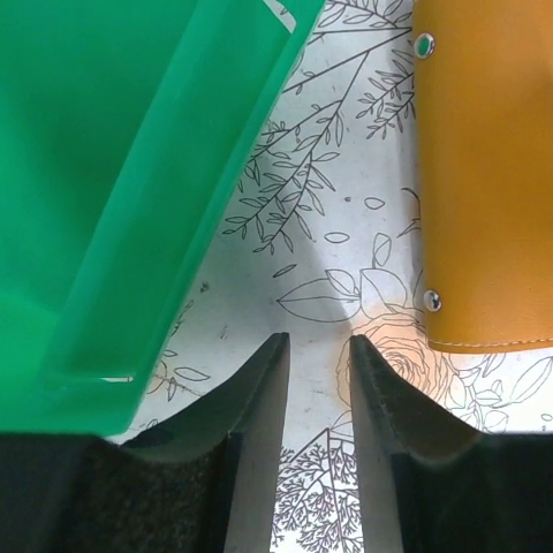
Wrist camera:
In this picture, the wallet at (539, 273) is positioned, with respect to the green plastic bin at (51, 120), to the right.
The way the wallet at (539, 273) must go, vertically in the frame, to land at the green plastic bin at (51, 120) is up.
